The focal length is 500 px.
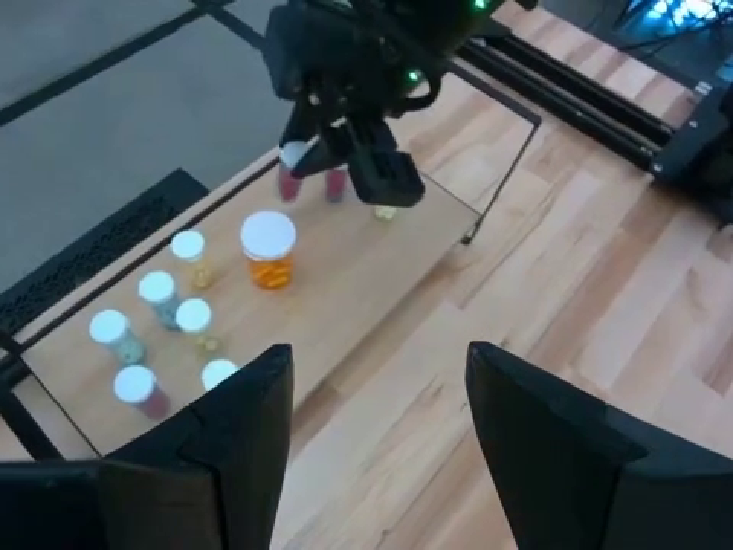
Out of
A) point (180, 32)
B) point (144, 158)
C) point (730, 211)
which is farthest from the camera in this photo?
point (180, 32)

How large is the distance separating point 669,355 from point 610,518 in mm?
539

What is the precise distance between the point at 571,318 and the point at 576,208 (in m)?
0.148

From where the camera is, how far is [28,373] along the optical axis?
41.5cm

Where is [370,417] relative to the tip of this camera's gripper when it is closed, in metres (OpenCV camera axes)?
(0.000, 0.110, 0.342)

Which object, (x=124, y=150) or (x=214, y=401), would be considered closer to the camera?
(x=214, y=401)

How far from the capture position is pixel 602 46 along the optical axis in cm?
76.1

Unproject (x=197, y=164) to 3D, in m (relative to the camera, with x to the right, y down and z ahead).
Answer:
(-0.559, -0.366, 1.604)

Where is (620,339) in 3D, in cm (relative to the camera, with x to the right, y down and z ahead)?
(26.0, 6.7, 52.2)

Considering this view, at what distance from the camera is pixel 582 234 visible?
583 millimetres

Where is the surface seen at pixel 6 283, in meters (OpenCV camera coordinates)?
(-1.020, 0.024, 1.329)

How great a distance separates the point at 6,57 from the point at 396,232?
199.7 cm

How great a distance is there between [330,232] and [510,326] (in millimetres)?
207

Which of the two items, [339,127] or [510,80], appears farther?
[510,80]

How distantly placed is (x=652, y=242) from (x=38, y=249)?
4.994ft

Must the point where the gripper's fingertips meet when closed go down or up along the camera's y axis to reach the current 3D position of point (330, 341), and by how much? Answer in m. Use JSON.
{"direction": "down", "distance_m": 0.038}

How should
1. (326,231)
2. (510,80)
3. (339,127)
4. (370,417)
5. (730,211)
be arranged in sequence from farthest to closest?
1. (510,80)
2. (730,211)
3. (326,231)
4. (370,417)
5. (339,127)

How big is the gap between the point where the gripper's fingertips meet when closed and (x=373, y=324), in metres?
0.339

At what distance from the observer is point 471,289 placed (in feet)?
1.739

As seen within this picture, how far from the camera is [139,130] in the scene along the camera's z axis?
1642 mm

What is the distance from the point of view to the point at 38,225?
4.676 feet

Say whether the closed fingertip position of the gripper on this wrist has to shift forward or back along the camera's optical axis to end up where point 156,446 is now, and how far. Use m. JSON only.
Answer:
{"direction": "back", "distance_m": 0.050}

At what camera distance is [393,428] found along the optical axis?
45.0 centimetres

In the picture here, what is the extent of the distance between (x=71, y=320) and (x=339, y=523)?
0.287 meters

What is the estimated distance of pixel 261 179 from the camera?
511mm

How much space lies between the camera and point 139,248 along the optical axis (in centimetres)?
49.2

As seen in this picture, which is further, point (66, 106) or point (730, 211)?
point (66, 106)
